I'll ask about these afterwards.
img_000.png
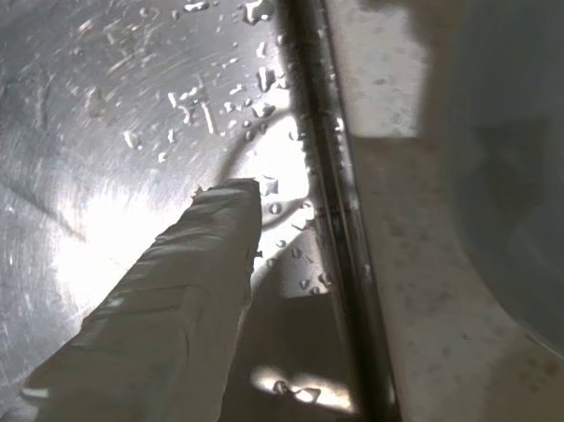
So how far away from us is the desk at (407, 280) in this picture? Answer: About 175 mm
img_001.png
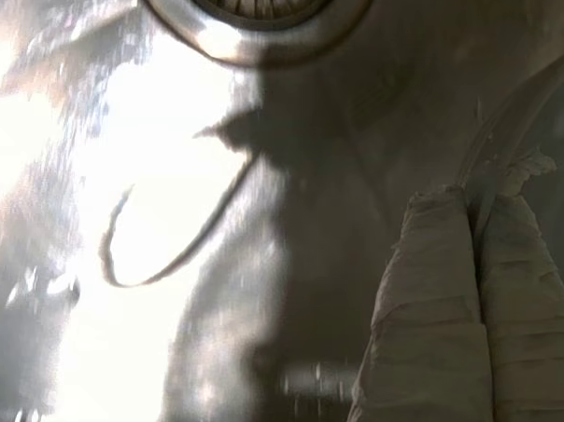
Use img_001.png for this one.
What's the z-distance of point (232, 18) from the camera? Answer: About 299 mm
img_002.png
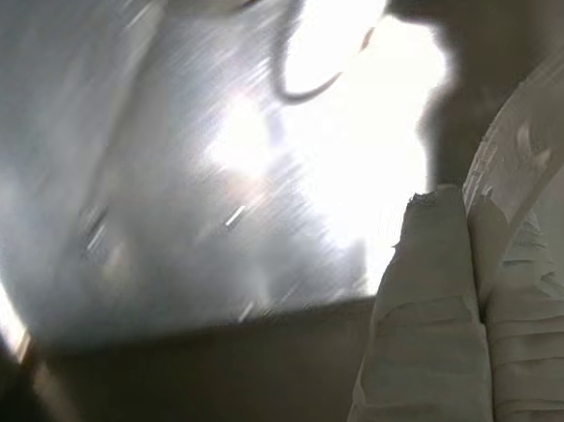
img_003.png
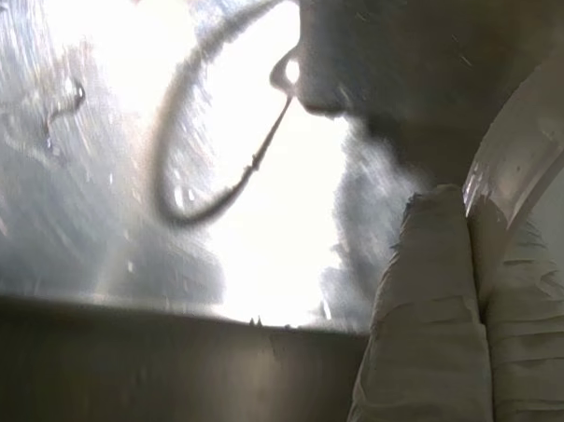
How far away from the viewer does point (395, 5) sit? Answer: About 239 mm
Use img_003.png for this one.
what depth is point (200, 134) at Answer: About 272 mm
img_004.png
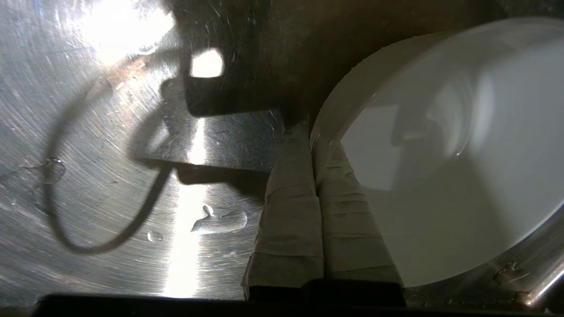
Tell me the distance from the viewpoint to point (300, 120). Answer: About 137 mm
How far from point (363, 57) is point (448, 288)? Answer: About 202 mm
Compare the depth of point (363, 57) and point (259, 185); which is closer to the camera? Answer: Point (363, 57)
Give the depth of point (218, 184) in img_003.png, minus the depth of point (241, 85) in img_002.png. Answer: -120 mm
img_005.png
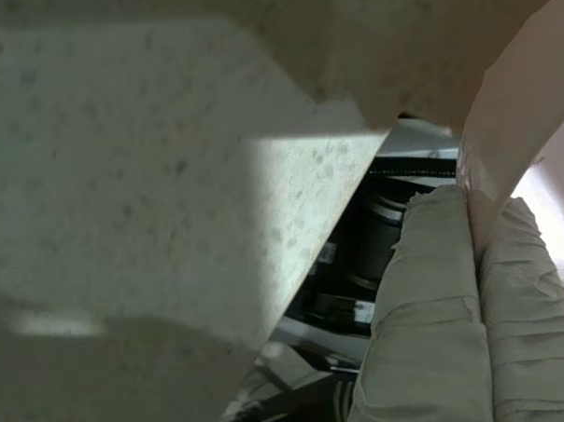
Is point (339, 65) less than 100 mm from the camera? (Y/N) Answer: N
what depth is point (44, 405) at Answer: About 235 mm
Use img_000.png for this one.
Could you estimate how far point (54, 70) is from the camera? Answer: About 395 mm
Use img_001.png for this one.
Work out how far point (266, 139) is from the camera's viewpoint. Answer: About 311 mm
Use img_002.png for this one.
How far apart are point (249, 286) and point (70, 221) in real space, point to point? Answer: About 131 mm
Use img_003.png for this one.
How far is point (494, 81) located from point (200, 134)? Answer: About 128 mm
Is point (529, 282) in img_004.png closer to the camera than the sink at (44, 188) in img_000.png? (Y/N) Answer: Y
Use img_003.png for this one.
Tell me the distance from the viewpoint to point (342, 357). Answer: About 308 mm
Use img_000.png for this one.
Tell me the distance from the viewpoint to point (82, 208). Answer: About 403 mm
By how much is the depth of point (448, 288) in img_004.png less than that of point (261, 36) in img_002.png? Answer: 161 mm
